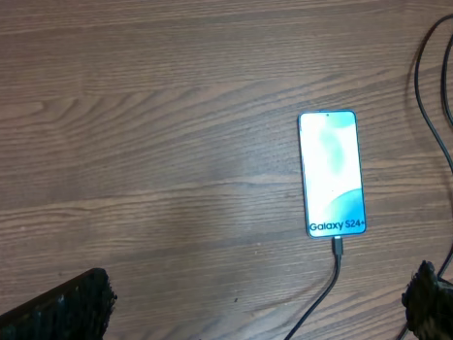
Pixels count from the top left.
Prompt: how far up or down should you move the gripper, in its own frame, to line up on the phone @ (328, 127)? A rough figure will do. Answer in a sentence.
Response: In the end effector's frame, the vertical correction needed to align with the phone @ (328, 127) is 5 centimeters down.

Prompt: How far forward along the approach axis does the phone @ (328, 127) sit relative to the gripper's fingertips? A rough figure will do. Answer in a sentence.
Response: For the fingertips to be even with the phone @ (328, 127), the arm must advance 32 centimeters.

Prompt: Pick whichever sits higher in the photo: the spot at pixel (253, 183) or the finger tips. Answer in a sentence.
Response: The spot at pixel (253, 183) is higher in the photo.

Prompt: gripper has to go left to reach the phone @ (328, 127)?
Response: no

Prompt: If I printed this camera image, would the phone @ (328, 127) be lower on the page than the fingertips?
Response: No.

